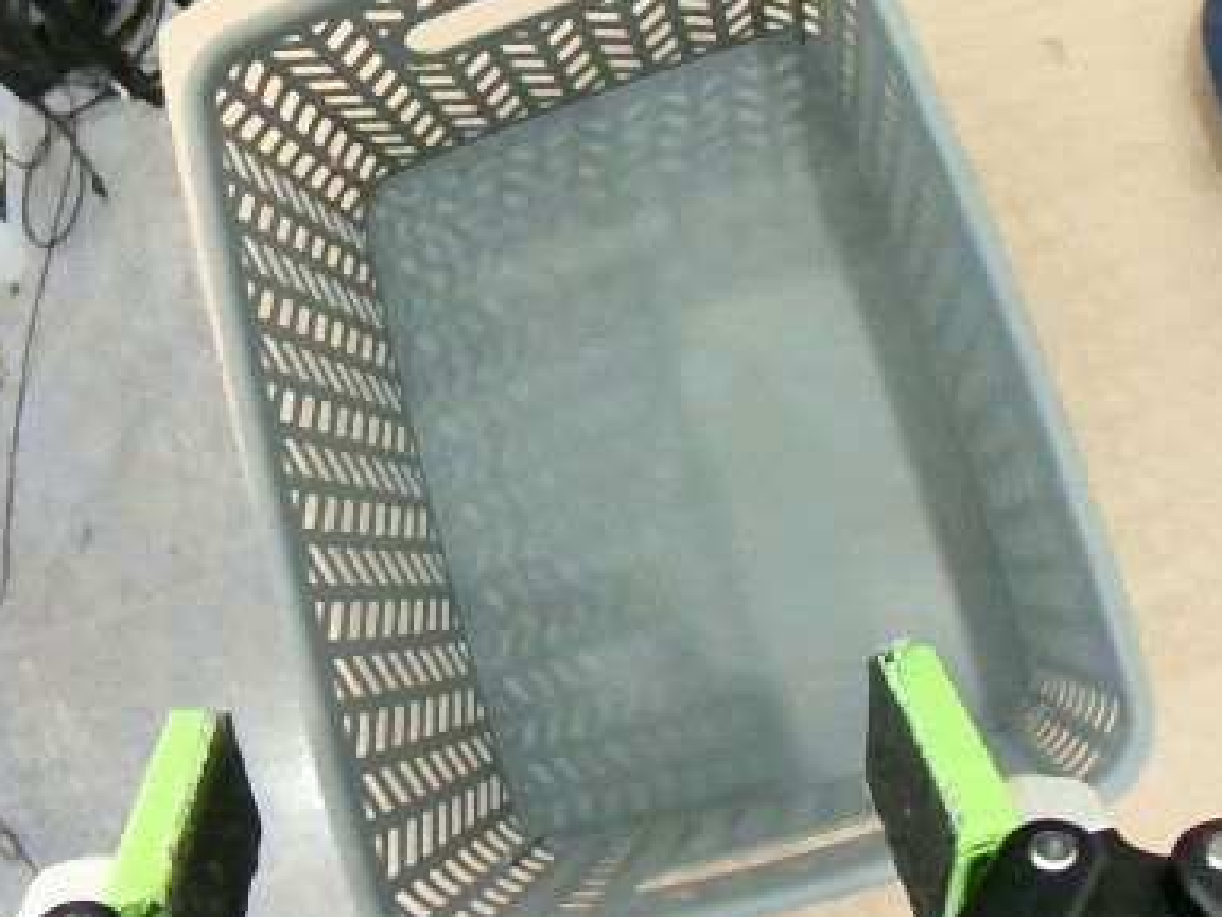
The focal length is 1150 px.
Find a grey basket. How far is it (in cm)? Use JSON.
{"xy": [647, 405], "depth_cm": 43.2}
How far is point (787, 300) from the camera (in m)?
0.427
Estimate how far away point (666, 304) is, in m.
0.438
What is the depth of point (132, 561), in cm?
148.0
